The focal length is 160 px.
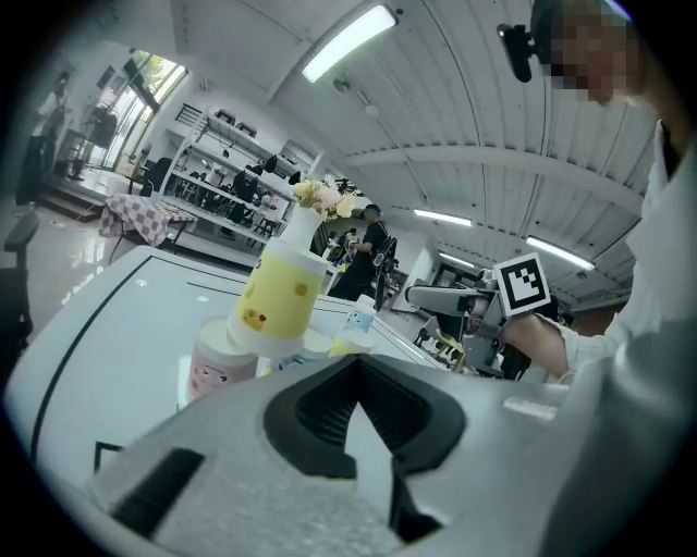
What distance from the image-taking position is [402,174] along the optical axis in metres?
2.934

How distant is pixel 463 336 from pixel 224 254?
2.947 m

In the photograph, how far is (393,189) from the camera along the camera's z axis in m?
3.710

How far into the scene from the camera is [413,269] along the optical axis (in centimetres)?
478.0

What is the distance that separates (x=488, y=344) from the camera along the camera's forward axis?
0.179 m

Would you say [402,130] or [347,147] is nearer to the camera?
[402,130]

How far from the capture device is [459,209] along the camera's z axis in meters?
3.027

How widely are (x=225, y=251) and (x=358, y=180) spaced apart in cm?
321.6

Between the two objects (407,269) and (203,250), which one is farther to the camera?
(407,269)

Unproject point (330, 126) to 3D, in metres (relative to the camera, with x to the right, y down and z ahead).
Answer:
(-0.425, -2.635, 2.336)

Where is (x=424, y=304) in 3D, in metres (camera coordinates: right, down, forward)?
(0.096, 0.041, 0.214)

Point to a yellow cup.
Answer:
(285, 291)

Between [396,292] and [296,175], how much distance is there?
4064 millimetres

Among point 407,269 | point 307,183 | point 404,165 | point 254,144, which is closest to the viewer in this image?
point 307,183

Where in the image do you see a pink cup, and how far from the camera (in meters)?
(211,369), 0.091 meters

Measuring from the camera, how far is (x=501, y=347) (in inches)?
6.83

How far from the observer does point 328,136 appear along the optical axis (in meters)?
2.667

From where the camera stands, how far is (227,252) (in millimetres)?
2244

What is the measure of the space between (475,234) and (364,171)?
310.8 cm
